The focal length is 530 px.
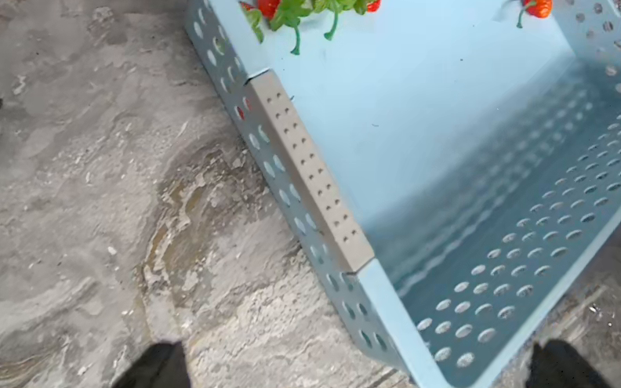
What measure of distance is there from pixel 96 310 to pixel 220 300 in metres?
0.053

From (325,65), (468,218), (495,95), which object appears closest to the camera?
(325,65)

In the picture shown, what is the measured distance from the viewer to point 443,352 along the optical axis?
0.248 m

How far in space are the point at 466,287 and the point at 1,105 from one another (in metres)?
0.238

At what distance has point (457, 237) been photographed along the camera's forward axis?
0.326 m

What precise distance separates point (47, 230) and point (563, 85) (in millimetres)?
348

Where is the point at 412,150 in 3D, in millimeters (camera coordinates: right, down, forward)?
(64, -26, 323)

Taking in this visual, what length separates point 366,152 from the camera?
312 millimetres

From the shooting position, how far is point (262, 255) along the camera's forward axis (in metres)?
0.283

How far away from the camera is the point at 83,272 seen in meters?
0.253

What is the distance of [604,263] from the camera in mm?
369

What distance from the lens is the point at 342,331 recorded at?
29.3cm

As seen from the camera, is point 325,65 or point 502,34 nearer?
point 325,65

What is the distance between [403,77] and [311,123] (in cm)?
7.2

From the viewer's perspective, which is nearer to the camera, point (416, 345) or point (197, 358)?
point (416, 345)

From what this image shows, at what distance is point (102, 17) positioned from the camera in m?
0.268

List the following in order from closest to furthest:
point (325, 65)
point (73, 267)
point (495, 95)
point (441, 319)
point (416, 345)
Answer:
point (416, 345) → point (73, 267) → point (441, 319) → point (325, 65) → point (495, 95)

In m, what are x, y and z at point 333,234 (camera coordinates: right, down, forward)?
(0.010, 0.013, 0.207)

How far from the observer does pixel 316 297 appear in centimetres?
29.1

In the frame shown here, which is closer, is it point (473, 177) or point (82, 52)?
point (82, 52)

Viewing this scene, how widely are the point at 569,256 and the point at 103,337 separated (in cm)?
21.5

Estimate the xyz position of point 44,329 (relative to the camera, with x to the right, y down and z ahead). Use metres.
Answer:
(-0.108, 0.049, 0.246)

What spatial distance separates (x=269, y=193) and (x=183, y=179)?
0.146ft
